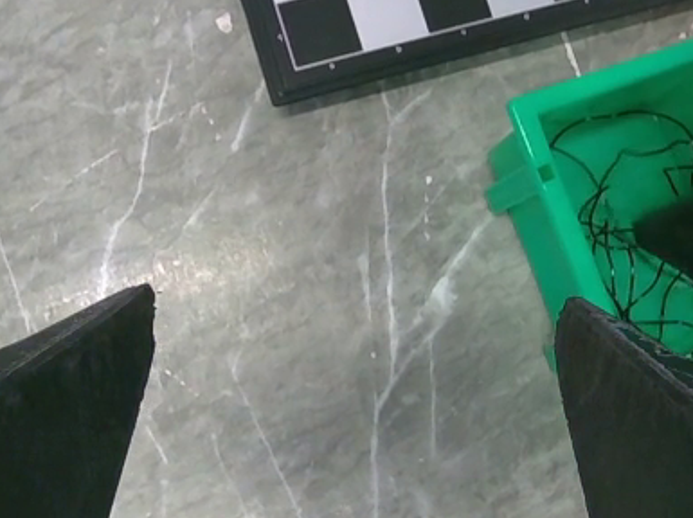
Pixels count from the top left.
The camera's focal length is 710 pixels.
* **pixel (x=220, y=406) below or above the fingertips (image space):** below
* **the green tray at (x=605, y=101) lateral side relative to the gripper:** right
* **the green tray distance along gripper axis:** 17.6cm
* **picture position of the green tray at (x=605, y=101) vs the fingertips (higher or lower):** higher
